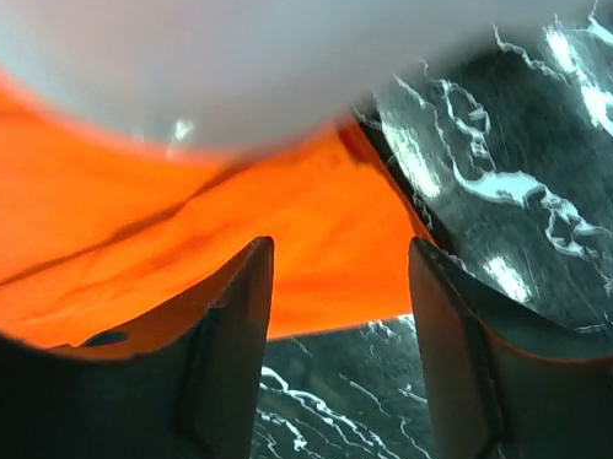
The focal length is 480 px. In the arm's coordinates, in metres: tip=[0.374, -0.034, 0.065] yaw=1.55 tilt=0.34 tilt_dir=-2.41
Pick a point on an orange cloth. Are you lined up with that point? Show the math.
Orange cloth: pixel (74, 233)
Going straight down, the gripper lands at: (372, 159)
Error right in the picture: about -0.173 m
Error up in the picture: about -0.078 m
Picture right, in the arm's axes = (cos(yaw), sin(yaw)) = (cos(1.55), sin(1.55)) = (0.021, 1.000)
Picture up, in the arm's axes = (-sin(yaw), cos(yaw)) = (-1.000, 0.021)
Move = error right * picture right + error up * picture up = -0.173 * (0.021, 1.000) + (-0.078) * (-1.000, 0.021) = (0.074, -0.175) m
Target = tip + move = (0.374, -0.034) + (0.074, -0.175) = (0.448, -0.209) m
Length of the move = sqrt(0.074^2 + (-0.175)^2) = 0.190 m
Lined up (within 0.02 m)? 0.190 >= 0.02, so no
